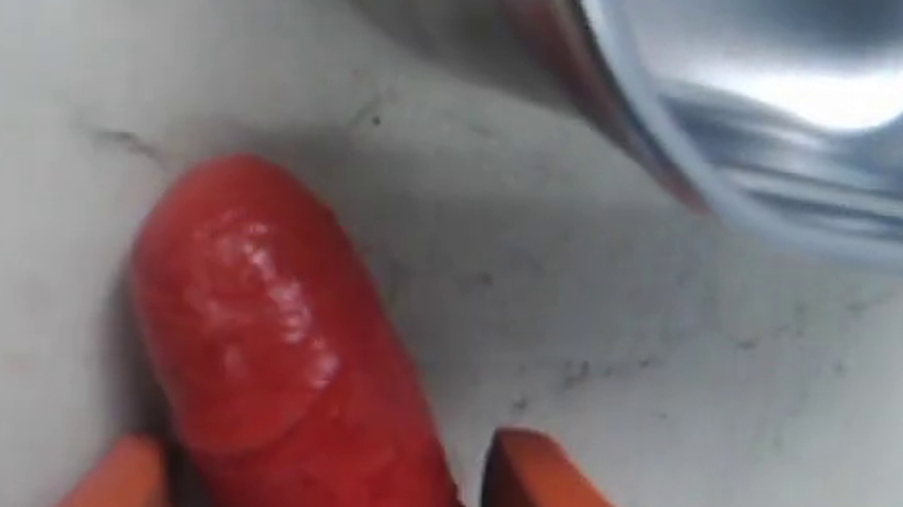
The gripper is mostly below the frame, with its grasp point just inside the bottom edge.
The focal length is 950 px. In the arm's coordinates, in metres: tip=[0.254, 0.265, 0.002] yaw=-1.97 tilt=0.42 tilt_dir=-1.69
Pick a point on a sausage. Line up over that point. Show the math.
Sausage: pixel (307, 441)
Spot straight below the gripper: (338, 501)
Gap right in the image ≈ -0.010 m
Gap up in the image ≈ 0.016 m
Image right, in the arm's axes = (cos(yaw), sin(yaw)) = (cos(-1.97), sin(-1.97)) = (-0.389, -0.921)
Image up, in the arm's axes = (-sin(yaw), cos(yaw)) = (0.921, -0.389)
Move = gap right · image right + gap up · image up = -0.010 · (-0.389, -0.921) + 0.016 · (0.921, -0.389) = (0.019, 0.003) m
Target = tip + move = (0.254, 0.265) + (0.019, 0.003) = (0.273, 0.268) m
Distance to move = √(0.019² + 0.003²) = 0.019 m
Lined up before the move (within 0.02 m)? 0.019 < 0.02, so yes
